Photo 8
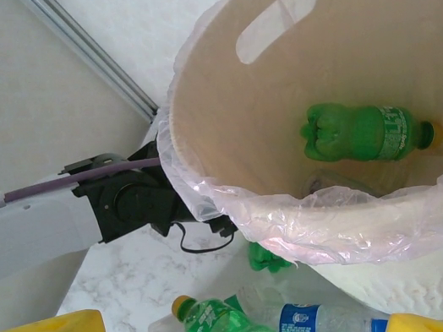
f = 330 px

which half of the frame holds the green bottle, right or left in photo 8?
right
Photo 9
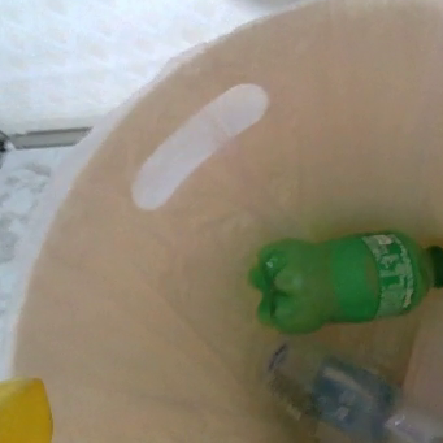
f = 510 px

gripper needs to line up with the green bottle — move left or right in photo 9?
right
